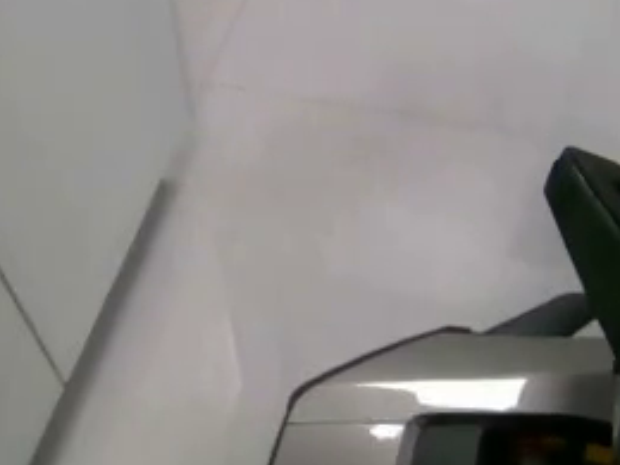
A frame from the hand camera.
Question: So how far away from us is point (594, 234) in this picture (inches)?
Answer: 5.0 in.

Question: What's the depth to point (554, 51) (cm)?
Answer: 113.8 cm.

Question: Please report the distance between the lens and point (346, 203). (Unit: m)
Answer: 1.018 m.

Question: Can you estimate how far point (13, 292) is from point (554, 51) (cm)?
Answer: 83.1 cm.

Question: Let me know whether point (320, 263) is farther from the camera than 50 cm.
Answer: Yes.

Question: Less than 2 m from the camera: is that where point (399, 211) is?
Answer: Yes.

